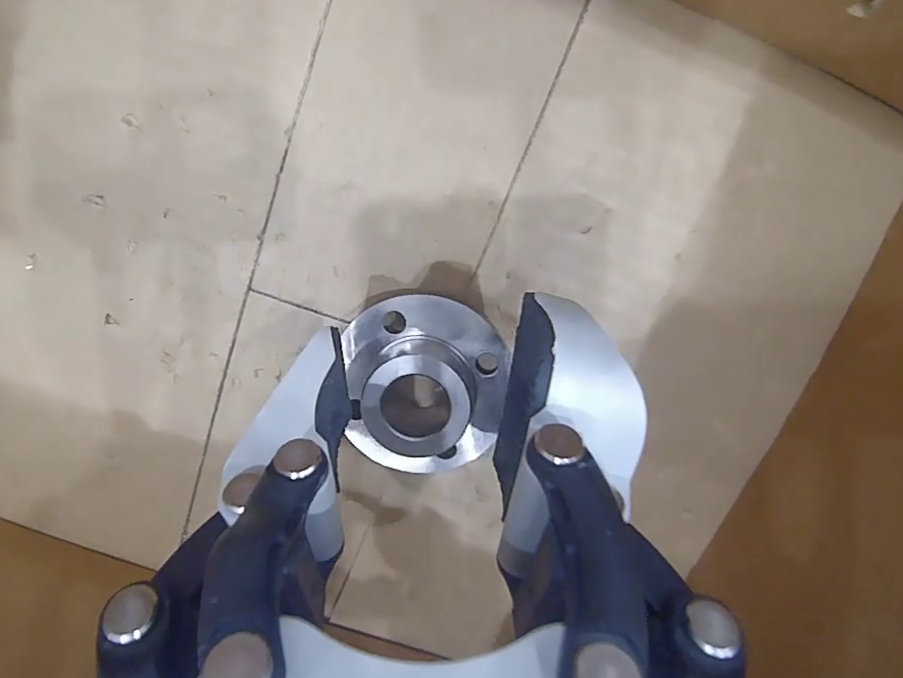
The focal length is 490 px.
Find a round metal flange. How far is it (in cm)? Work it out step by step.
Location: (427, 364)
Endpoints: (425, 295), (425, 472)
Apparent size = 472 - 295 = 177 px
Physical size ~ 5.0 cm
Distance from the camera = focal length * physical size / apparent size = 490 * 5.0 / 177 = 13.8 cm
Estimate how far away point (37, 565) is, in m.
0.156
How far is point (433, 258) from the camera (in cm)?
14.2
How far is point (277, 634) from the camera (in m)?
0.063
